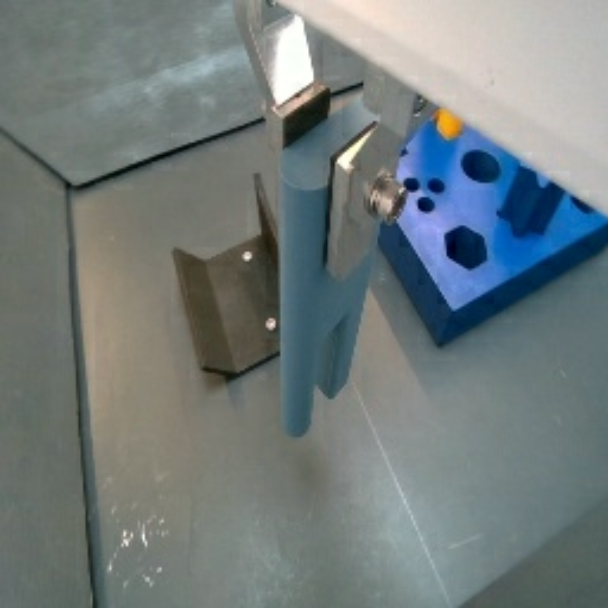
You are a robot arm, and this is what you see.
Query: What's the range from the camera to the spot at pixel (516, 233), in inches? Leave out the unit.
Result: 14.3
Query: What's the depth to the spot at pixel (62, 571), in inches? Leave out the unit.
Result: 11.0
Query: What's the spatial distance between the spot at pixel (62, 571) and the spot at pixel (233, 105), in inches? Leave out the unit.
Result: 17.9
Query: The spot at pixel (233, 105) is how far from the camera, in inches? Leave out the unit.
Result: 21.0
